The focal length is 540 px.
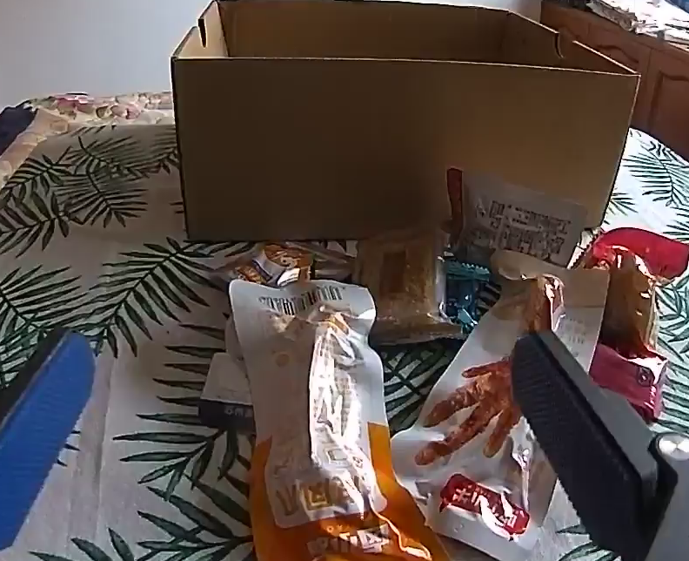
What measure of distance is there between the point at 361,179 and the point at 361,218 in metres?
0.029

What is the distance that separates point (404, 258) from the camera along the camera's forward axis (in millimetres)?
297

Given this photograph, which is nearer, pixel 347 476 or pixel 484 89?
pixel 347 476

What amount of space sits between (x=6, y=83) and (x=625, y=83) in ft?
7.709

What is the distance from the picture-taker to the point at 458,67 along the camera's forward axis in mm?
282

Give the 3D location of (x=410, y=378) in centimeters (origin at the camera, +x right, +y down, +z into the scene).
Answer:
(3.2, 4.9, 26.0)

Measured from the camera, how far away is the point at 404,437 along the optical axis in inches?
8.72

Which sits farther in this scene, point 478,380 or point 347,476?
point 478,380

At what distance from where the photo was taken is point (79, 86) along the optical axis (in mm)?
1932

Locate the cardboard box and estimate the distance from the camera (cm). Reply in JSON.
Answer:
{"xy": [396, 137], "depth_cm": 30.7}

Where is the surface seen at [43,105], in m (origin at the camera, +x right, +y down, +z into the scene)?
(-0.745, -0.408, 1.123)

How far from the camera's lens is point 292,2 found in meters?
0.453

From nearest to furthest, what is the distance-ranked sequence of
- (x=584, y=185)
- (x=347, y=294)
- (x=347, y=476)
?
(x=347, y=476) < (x=347, y=294) < (x=584, y=185)

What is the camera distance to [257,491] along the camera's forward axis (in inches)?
7.70

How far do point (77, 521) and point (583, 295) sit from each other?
26.7cm

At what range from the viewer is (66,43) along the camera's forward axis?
5.926 ft

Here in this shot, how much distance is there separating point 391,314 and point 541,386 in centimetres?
16.2

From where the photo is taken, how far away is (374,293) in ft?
0.916
